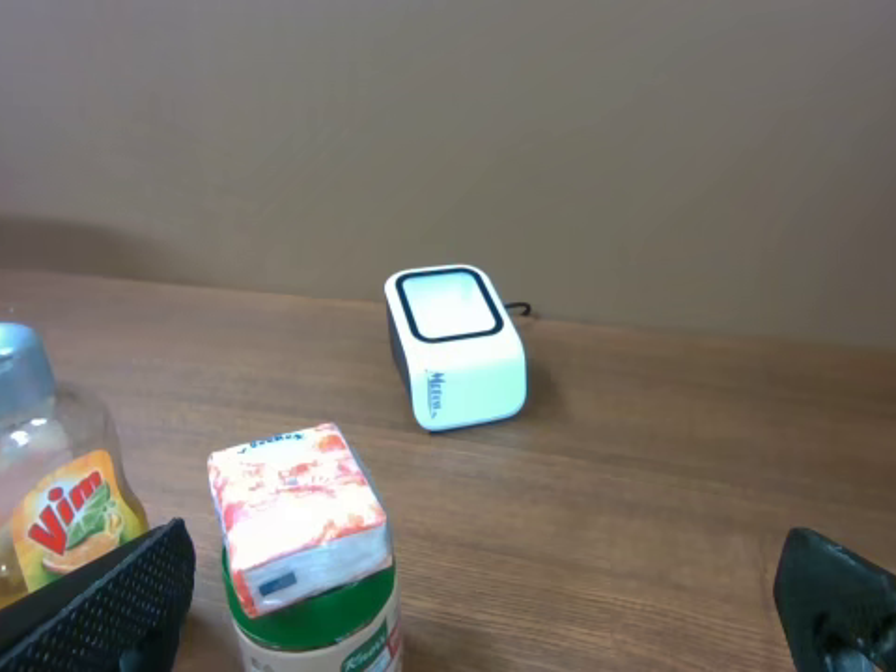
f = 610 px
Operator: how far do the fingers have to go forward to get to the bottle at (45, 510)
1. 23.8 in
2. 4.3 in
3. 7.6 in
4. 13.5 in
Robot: 2.
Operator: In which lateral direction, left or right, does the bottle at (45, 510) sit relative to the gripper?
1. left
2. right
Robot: 1.
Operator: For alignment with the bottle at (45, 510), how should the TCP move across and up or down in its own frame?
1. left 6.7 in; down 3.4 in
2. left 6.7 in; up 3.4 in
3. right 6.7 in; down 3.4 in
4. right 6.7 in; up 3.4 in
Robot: 1.
